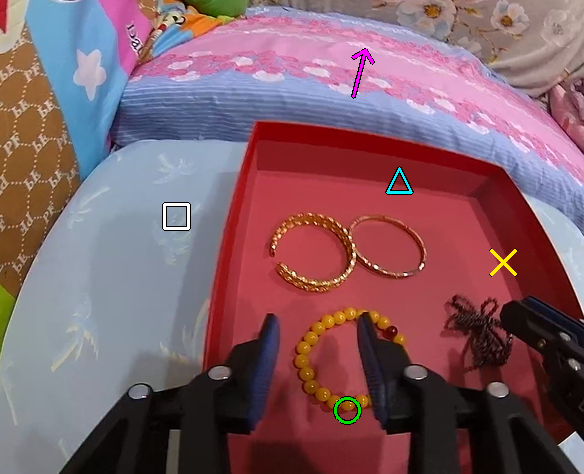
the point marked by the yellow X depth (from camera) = 19.6 cm.
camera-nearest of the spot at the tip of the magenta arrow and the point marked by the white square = The point marked by the white square.
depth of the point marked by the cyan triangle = 23.8 cm.
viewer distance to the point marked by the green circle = 12.0 cm.
